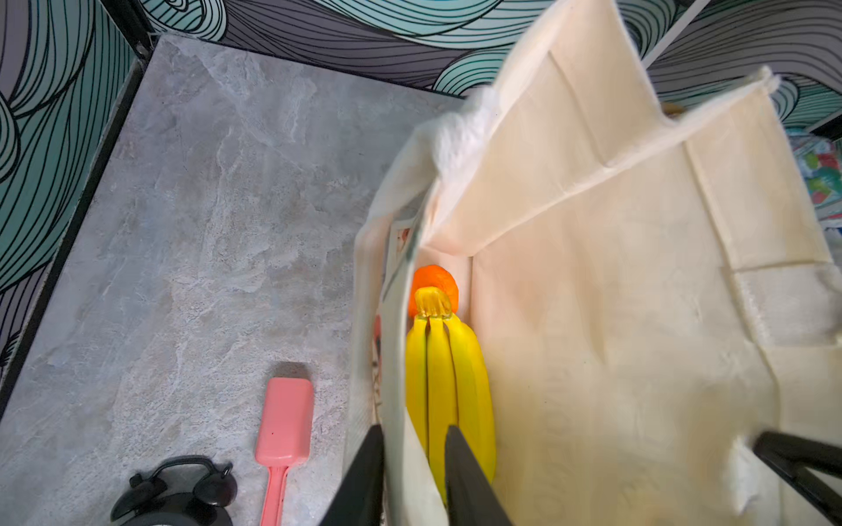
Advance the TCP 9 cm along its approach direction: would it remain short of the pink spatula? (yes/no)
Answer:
Yes
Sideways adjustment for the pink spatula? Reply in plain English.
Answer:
Close to 12.5 cm to the left.
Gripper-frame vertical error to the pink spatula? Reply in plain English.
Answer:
Just 18.4 cm down.
